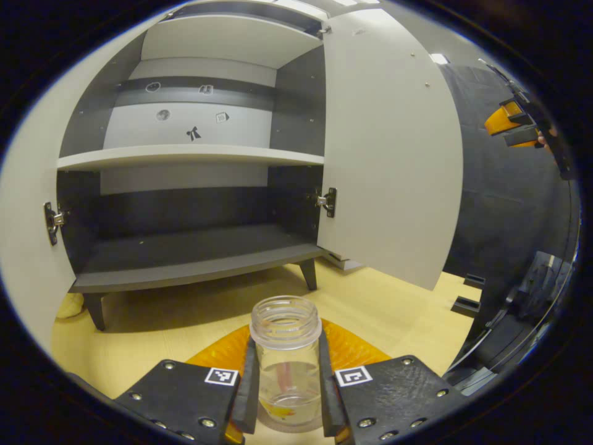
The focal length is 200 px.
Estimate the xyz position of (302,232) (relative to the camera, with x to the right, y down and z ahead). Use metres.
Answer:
(0.014, 0.027, 0.467)

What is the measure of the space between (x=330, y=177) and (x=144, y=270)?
0.389 metres

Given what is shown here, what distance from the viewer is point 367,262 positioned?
318 mm

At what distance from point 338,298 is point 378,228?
0.189m

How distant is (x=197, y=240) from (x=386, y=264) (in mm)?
376

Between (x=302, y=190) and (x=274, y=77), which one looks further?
(x=274, y=77)

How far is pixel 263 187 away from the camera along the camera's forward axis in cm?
58.4

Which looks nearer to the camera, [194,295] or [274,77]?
[194,295]

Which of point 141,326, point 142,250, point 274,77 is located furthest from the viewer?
point 274,77

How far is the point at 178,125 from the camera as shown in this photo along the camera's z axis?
42.8 centimetres

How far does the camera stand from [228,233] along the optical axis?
18.06 inches

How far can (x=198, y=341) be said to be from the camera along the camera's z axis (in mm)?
226

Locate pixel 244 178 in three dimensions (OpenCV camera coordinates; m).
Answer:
(-0.149, -0.143, 0.543)

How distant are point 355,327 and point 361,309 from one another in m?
0.056

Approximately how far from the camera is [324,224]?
1.311ft

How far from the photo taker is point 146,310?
10.19 inches

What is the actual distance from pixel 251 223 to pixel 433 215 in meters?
0.478

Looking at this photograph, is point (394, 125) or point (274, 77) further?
point (274, 77)

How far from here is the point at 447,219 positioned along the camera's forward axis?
0.204 metres

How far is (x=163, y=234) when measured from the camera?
40.8cm

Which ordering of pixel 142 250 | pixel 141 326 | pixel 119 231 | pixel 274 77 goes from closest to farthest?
pixel 141 326
pixel 142 250
pixel 119 231
pixel 274 77

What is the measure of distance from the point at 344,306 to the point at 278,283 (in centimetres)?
15.7

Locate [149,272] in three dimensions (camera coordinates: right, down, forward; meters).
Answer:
(-0.226, 0.087, 0.234)
